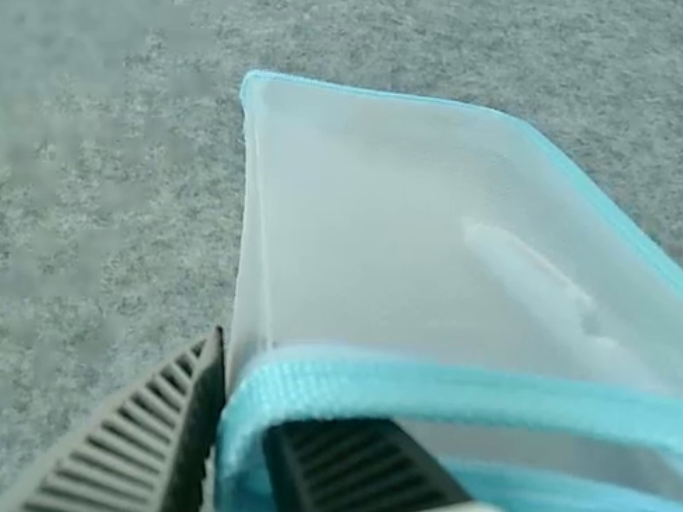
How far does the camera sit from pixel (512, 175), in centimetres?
Approximately 25.3 centimetres.
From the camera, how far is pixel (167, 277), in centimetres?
The depth is 22.3 centimetres.
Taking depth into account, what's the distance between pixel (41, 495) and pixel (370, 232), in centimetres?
Looks like 15.9 centimetres.
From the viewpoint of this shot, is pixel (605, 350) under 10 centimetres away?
no
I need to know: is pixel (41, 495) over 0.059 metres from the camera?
yes
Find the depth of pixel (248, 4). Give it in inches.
It's about 11.8 inches away.
